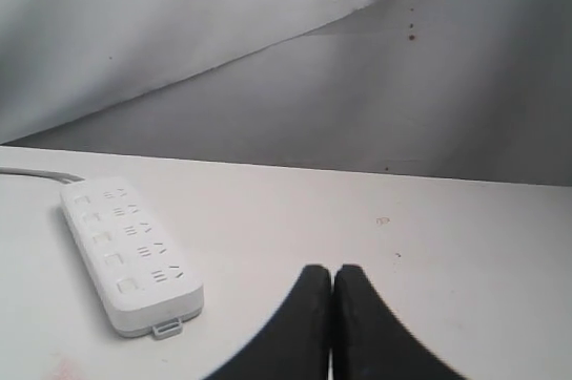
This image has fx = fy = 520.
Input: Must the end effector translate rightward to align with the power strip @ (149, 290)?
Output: No
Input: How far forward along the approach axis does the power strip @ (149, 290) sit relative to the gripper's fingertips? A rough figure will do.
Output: The power strip @ (149, 290) is 25 centimetres ahead.
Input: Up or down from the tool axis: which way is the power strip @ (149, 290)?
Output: Shift down.
